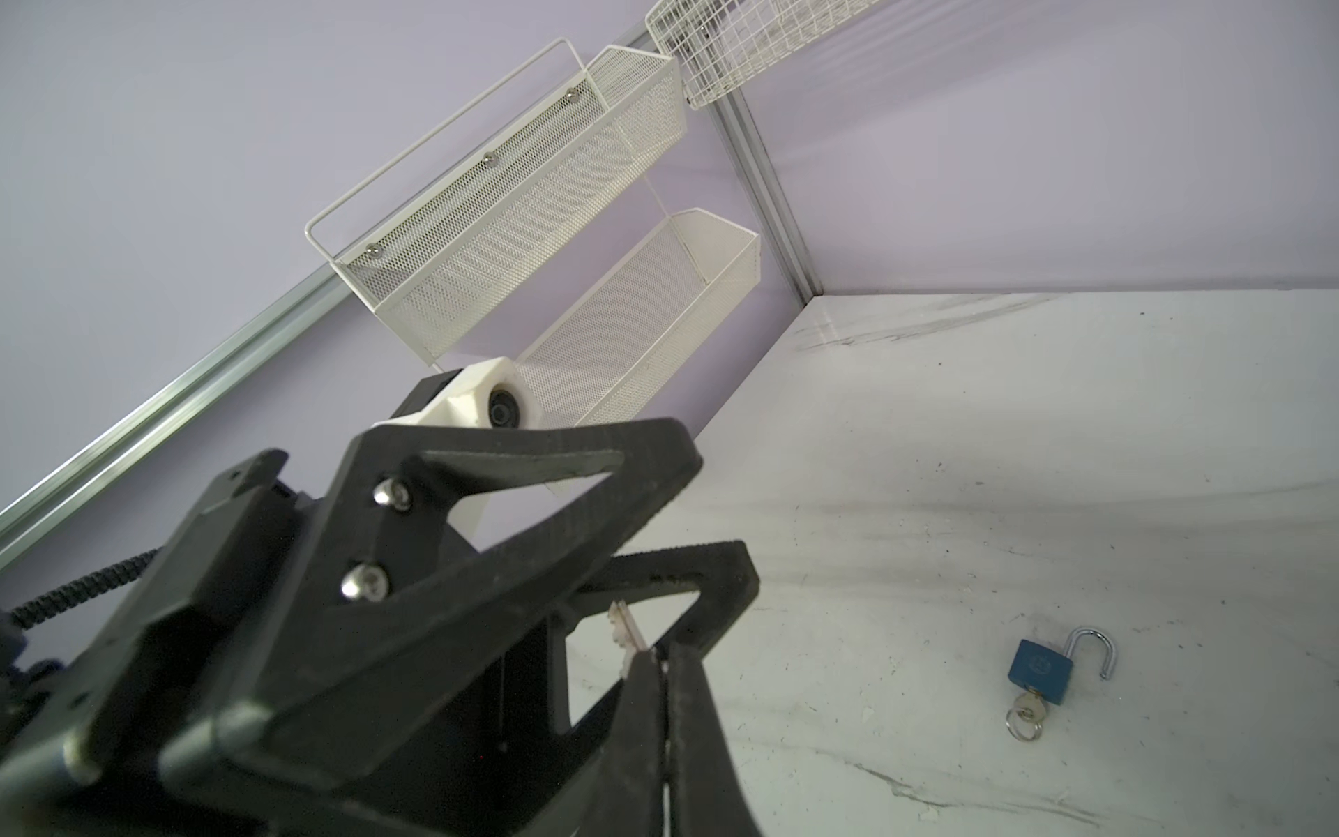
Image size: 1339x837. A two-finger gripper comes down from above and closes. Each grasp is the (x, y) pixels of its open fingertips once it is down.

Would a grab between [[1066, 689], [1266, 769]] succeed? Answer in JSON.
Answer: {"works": false, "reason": "finger_hits_object"}

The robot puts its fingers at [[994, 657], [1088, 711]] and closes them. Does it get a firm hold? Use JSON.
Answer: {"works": true}

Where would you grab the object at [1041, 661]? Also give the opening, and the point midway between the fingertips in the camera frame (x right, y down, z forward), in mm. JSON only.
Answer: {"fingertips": [[993, 651], [1096, 696]], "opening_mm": 49, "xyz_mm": [224, 148, 276]}

